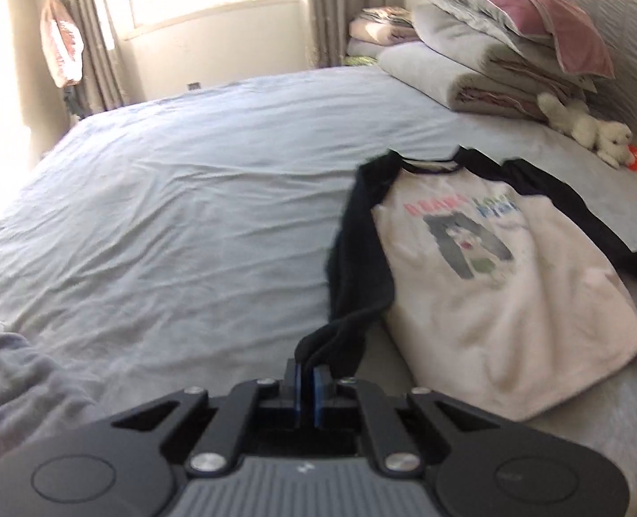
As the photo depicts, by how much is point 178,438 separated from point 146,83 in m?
2.703

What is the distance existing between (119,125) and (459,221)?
123.4 cm

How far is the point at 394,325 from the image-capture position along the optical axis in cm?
30.7

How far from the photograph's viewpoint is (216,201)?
0.508 m

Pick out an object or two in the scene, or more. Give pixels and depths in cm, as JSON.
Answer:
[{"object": "cream shirt", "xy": [486, 285], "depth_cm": 33.8}, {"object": "pale bed", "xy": [153, 205], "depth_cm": 51.6}]

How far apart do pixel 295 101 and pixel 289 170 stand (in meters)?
0.490

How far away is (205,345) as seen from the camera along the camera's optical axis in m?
0.300

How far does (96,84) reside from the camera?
5.755 ft

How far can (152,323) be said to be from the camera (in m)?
0.326

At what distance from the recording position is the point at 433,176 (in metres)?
0.527

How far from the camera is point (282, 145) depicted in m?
0.661

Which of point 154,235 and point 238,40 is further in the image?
point 238,40

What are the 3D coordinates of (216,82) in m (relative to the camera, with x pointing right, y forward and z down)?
(-0.748, 2.182, -1.354)

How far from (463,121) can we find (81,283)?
90.0 cm

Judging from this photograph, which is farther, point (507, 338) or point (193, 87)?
point (193, 87)

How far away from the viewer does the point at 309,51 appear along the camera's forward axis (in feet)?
6.941

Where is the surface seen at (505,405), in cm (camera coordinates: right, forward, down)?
(15.9, 22.7, 12.0)

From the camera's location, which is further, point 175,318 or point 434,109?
point 434,109
